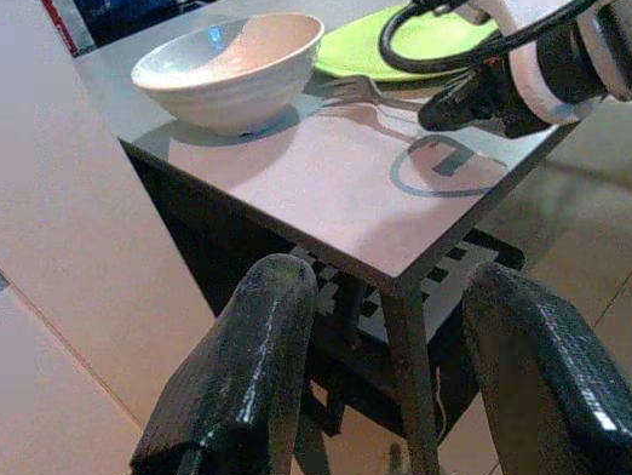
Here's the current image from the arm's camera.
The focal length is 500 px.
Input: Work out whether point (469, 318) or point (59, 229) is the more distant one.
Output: point (59, 229)
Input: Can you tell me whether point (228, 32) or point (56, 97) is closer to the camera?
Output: point (56, 97)
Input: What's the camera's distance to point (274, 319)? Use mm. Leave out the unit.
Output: 73
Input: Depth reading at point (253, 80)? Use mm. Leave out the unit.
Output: 351
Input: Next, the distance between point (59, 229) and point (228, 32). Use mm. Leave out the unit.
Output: 257
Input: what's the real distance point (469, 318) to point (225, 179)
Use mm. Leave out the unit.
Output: 284
